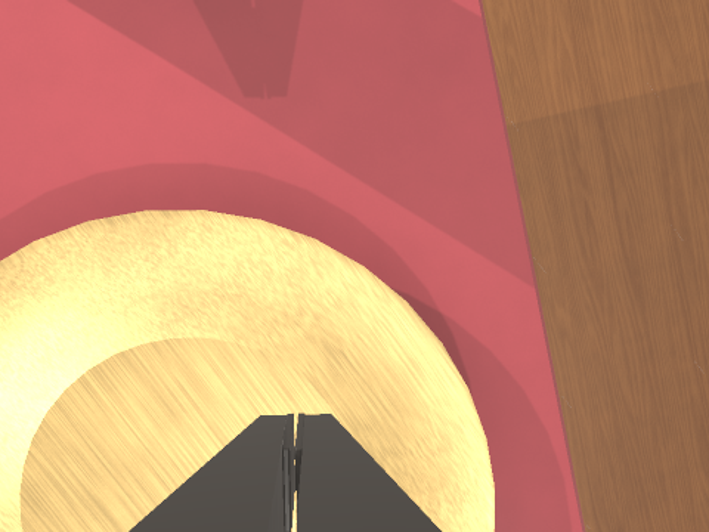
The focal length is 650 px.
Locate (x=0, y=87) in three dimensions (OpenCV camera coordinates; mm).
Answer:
(-138, -70, 250)

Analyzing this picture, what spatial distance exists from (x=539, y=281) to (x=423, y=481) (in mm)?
950

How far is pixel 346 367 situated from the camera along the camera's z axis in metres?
0.262

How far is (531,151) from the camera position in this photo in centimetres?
114.1

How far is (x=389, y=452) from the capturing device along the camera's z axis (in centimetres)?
26.7

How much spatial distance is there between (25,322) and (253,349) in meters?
0.087

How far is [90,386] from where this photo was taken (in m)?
0.259

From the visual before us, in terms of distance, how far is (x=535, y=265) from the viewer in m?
1.160

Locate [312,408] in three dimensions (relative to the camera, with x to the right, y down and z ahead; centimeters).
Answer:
(-1.7, 5.9, 26.8)

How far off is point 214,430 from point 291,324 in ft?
0.182

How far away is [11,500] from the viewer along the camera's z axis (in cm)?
26.0

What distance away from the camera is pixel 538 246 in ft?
3.798

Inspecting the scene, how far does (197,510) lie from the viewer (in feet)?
0.317
